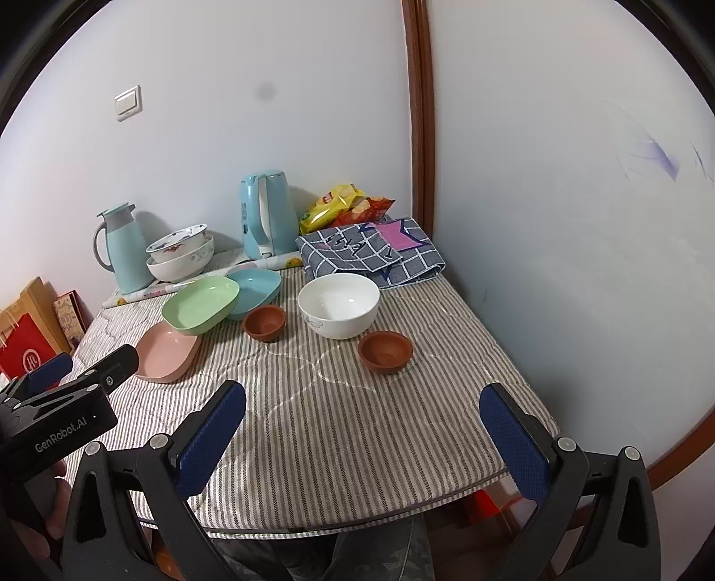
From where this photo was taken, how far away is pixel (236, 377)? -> 14.1 inches
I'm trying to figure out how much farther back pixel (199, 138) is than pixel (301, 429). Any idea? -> 9.0 inches
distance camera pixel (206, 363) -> 14.9 inches
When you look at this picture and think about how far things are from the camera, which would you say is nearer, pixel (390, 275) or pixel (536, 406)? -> pixel (536, 406)
